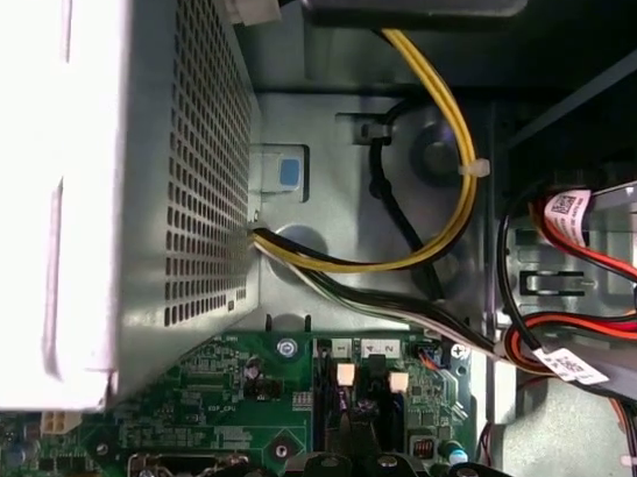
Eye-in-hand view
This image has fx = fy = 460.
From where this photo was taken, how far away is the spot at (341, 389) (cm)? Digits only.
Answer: 18.5
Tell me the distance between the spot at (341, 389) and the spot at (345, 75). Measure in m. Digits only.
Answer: 0.129
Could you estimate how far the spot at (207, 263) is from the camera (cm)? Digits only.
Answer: 10.6
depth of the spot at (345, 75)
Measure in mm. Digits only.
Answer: 193
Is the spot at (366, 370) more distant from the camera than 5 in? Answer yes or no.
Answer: Yes
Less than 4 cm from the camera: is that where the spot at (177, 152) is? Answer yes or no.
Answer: No
